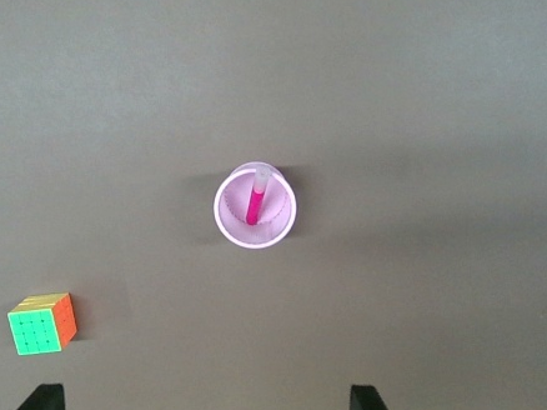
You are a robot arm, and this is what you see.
Query: need width of the coloured puzzle cube near (41, 320)
(Unit: inches)
Result: 3.1 inches
Query: What's the distance from my viewpoint to the coloured puzzle cube near (41, 320)? (Unit: inches)
Result: 24.6 inches
Query: Quick check: how far is the pink marker near (264, 173) from the pink cup near (264, 231)? (Unit: inches)
Result: 3.8 inches
